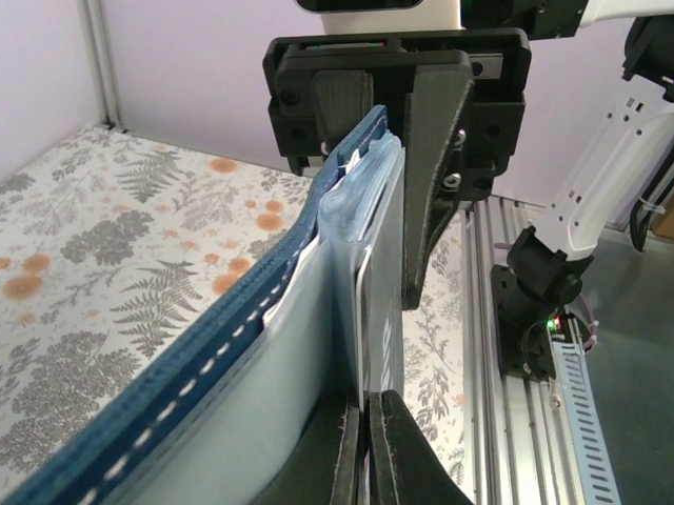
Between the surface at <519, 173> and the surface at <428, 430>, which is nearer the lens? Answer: surface at <428, 430>
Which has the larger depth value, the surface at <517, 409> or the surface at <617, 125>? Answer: surface at <517, 409>
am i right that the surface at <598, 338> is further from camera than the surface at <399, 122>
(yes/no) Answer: Yes.
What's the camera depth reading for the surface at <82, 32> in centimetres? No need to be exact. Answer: 78
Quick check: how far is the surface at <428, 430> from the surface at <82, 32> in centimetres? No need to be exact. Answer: 83
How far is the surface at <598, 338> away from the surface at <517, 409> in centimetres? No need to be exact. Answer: 20
